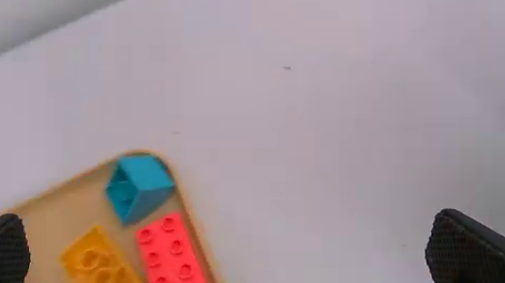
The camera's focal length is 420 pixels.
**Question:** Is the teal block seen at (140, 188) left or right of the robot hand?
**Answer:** left

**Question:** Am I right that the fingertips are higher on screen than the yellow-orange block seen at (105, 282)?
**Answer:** yes

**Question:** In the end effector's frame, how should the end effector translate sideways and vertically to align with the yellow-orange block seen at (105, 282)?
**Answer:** 2.8 inches to the left, 5.6 inches down

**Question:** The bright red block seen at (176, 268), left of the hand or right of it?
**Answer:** left

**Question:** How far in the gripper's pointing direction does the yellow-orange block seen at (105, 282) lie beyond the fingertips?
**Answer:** 3.9 inches

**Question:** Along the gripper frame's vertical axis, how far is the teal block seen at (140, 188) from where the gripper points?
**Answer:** 4.2 inches down

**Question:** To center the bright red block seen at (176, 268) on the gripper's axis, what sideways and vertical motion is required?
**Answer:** 1.2 inches to the left, 5.5 inches down

